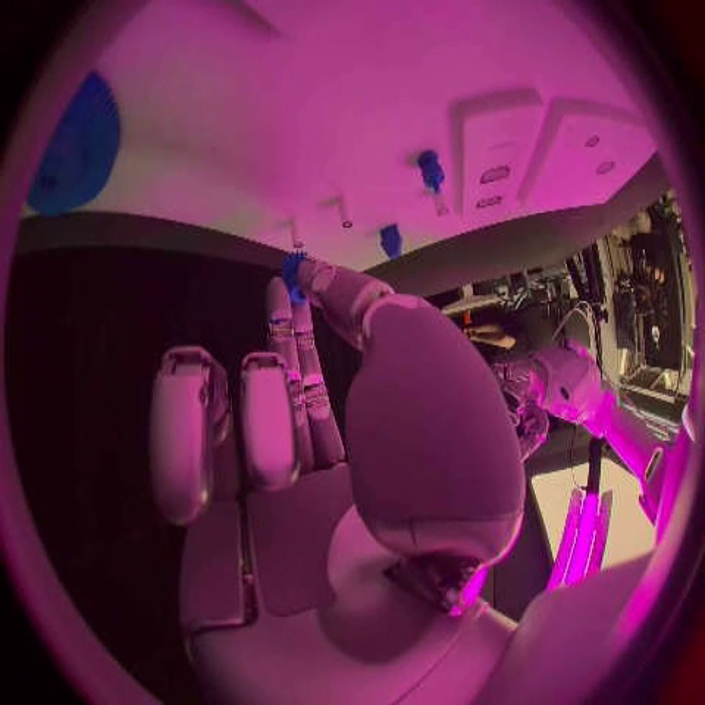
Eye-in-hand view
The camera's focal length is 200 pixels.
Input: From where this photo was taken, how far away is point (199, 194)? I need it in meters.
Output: 0.082 meters.
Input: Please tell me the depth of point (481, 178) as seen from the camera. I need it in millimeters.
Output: 103 millimeters.
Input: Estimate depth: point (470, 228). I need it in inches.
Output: 7.5 inches.
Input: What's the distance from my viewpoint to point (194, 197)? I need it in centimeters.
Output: 8.2 centimeters.
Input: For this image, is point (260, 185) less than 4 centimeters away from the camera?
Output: No.
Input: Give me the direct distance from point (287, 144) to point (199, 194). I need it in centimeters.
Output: 5.8 centimeters.
